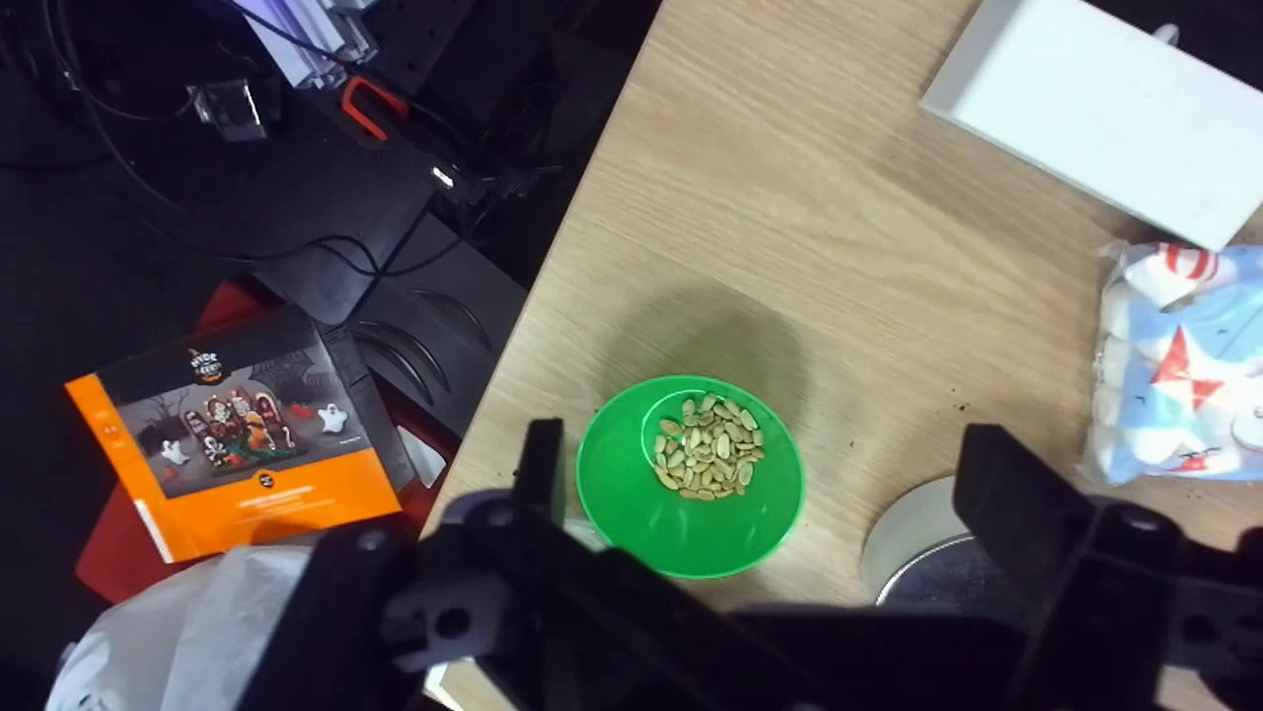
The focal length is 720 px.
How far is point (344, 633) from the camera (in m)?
0.09
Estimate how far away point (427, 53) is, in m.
0.45
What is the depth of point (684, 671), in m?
0.07
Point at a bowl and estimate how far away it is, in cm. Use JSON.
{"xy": [632, 494], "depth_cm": 55.0}
